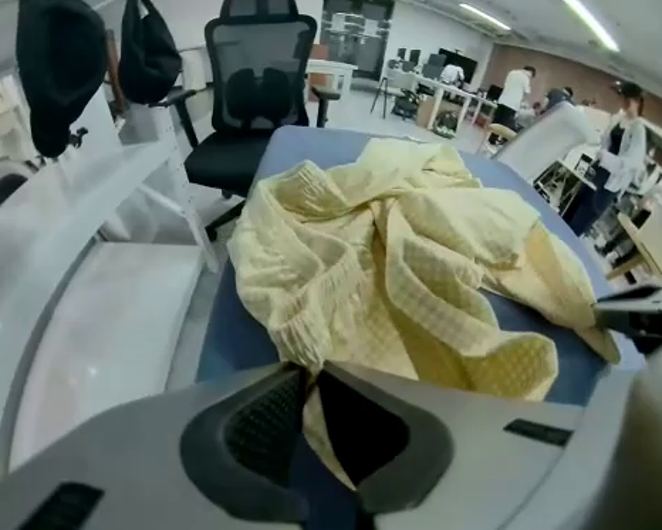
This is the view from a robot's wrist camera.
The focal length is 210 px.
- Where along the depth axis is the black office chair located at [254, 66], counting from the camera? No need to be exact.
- ~72 cm
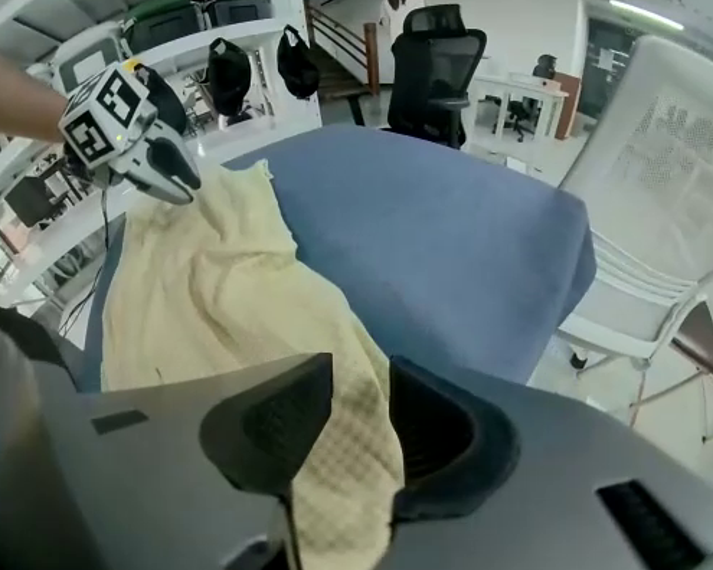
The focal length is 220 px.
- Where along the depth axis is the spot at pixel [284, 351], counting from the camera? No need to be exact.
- ~14 cm
